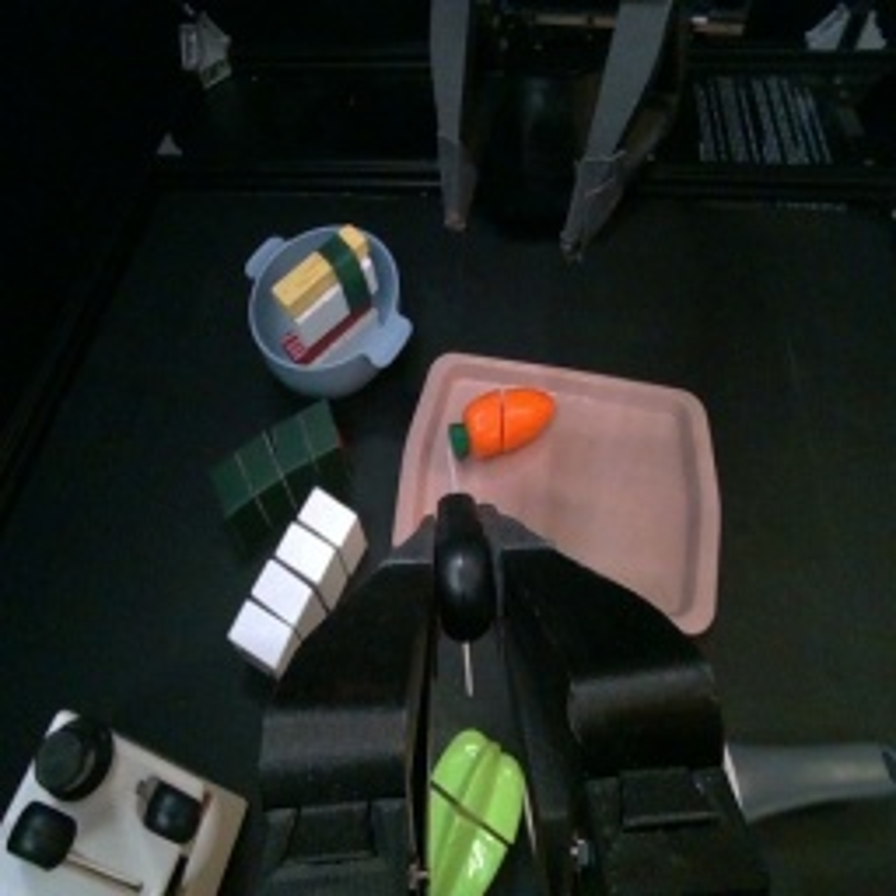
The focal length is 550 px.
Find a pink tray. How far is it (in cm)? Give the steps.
Position in the image: (621, 481)
Endpoints: (411, 427), (719, 522)
Size in the image = √((719 − 411)² + (522 − 427)²) = 322 px
Real size ≈ 21.9 cm
Depth = focal length × real size ÷ size in the image = 550 × 21.9 ÷ 322 = 37.4 cm
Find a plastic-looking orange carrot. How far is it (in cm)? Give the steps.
Position in the image: (498, 421)
Endpoints: (463, 423), (547, 423)
Size in the image = 547 − 463 = 84 px
Real size ≈ 6.0 cm
Depth = focal length × real size ÷ size in the image = 550 × 6.0 ÷ 84 = 39.3 cm
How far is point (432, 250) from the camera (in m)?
0.50
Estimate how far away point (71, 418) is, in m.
0.46
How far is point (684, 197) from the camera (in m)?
0.51
